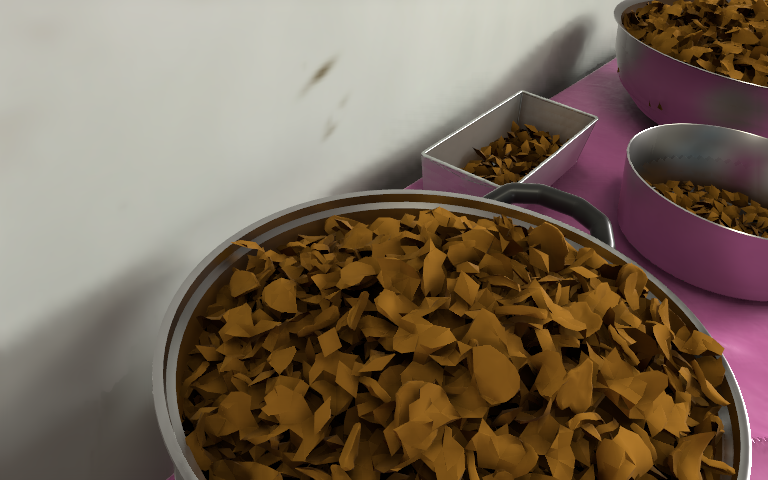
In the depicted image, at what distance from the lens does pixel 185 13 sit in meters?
0.413

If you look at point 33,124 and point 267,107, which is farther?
point 267,107

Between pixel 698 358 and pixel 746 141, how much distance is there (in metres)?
0.373

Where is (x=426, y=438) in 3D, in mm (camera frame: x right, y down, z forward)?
(18, 85, 301)

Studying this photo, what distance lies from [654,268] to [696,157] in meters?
0.165

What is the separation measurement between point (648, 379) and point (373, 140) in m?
0.371

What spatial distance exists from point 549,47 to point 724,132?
0.853 feet

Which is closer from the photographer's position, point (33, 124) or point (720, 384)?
point (33, 124)

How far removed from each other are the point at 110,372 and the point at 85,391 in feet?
0.066

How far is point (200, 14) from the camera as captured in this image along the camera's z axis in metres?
0.422

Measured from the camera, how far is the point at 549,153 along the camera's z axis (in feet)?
2.376

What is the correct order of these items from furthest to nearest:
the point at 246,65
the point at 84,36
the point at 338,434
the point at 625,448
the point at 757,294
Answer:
the point at 757,294 → the point at 246,65 → the point at 84,36 → the point at 338,434 → the point at 625,448

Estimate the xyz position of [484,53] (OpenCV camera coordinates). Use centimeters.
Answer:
(10.6, -19.6, 74.0)

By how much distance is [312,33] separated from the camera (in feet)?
1.672

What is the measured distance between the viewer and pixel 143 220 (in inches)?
17.95

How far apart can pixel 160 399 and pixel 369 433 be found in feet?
0.334

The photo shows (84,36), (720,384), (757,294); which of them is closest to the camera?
(84,36)

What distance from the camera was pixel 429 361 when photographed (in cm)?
32.5

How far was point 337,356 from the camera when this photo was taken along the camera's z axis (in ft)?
1.120

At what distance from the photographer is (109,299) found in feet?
1.515

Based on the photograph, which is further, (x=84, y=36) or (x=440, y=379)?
(x=84, y=36)

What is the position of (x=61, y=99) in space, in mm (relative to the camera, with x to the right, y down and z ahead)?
(-170, -74, 373)

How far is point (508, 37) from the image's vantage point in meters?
0.770
